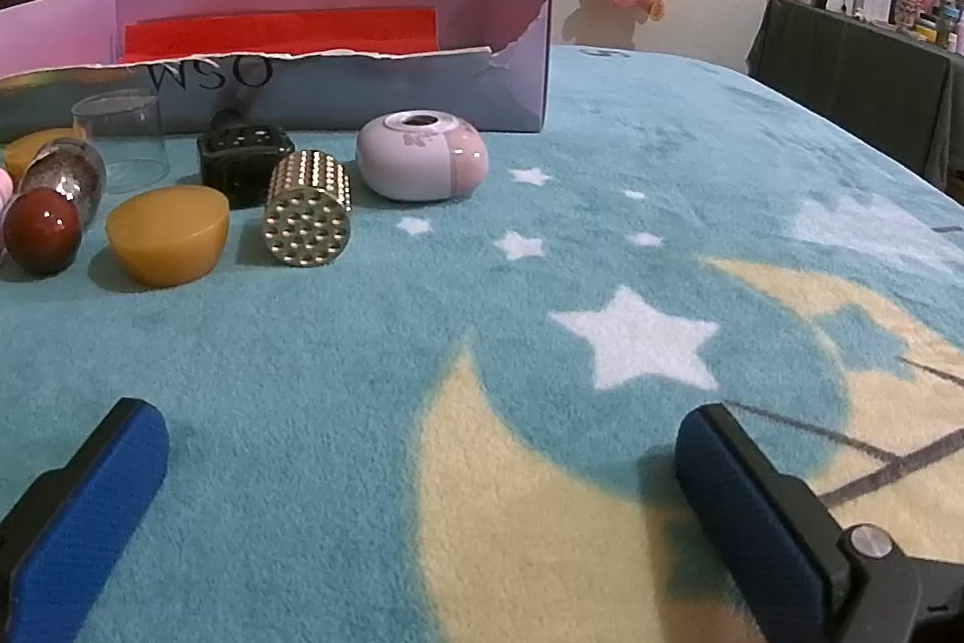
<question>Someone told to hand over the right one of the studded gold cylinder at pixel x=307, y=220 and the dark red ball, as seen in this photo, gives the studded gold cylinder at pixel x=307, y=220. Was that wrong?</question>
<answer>No.</answer>
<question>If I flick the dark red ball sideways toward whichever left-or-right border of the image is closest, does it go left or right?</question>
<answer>Left.</answer>
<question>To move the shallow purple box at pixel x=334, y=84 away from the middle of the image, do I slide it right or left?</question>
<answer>Left.</answer>
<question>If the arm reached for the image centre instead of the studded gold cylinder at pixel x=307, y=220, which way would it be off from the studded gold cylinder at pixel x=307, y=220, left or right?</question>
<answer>Right.</answer>
